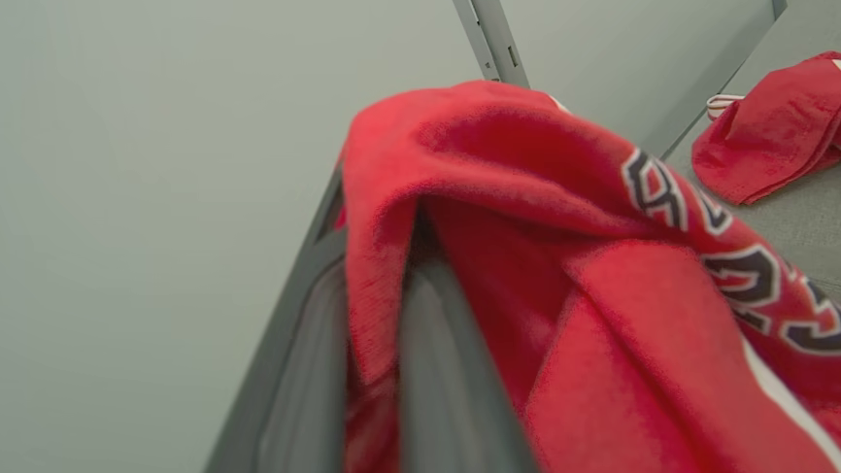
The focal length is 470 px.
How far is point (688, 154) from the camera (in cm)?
58.2
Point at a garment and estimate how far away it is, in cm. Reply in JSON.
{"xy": [778, 137], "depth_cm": 45.6}
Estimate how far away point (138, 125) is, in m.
0.507
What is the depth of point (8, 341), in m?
0.482
